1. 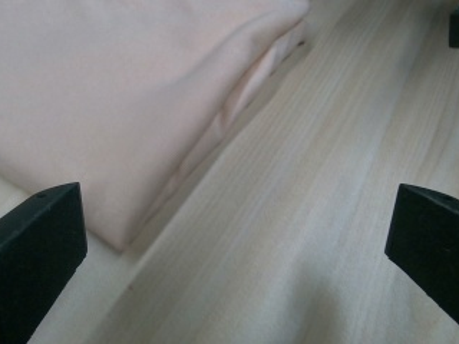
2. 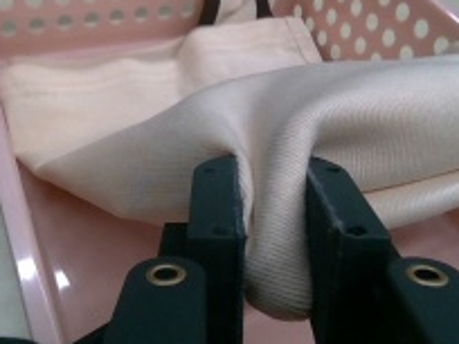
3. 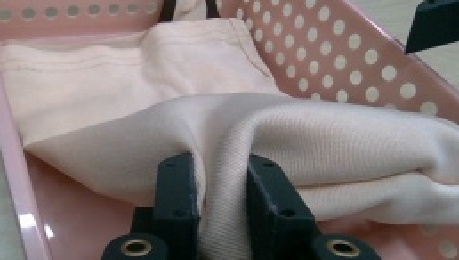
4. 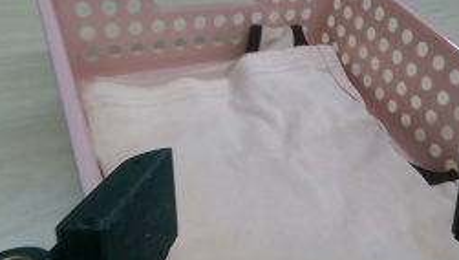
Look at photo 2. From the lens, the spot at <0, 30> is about 25.6 cm away.
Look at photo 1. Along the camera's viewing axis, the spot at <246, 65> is 17.5 cm out.
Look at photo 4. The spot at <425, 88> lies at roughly 24.2 cm from the camera.
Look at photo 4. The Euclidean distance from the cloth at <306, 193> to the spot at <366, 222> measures 3.8 cm.
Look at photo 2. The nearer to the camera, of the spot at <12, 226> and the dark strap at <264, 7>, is the spot at <12, 226>.
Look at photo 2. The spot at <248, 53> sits 28.8 cm from the camera.
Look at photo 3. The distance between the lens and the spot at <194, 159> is 10.5 cm.
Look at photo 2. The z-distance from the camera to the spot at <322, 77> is 12.4 cm.
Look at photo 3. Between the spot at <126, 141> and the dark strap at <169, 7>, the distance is 18.9 cm.
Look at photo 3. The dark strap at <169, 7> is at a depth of 29.3 cm.
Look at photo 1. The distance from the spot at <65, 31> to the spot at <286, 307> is 18.7 cm.
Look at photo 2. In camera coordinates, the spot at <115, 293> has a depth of 19.5 cm.
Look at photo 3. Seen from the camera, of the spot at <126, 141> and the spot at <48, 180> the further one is the spot at <48, 180>.
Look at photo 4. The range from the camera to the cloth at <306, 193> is 22.6 cm.
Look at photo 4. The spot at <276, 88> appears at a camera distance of 27.3 cm.
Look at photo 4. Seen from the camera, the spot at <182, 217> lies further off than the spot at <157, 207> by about 12.6 cm.
